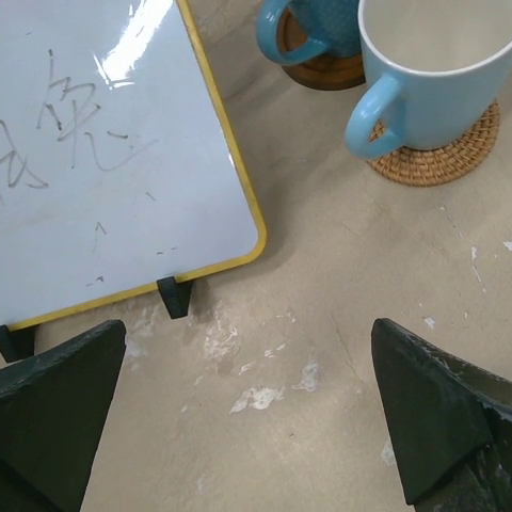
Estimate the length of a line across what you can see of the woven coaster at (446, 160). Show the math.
True size: about 8.0 cm
Opposite edges: (393, 180), (499, 128)
Size in pixels = sqrt((499 - 393)^2 + (180 - 128)^2) = 118 px
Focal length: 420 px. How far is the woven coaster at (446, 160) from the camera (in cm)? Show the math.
Distance from the camera = focal length * true size / size in pixels = 420 * 8.0 / 118 = 28.5 cm
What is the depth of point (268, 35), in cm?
25.3
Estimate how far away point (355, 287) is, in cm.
29.2
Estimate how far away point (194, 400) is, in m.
0.30
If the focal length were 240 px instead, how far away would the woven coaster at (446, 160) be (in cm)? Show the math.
Distance from the camera = focal length * true size / size in pixels = 240 * 8.0 / 118 = 16.3 cm
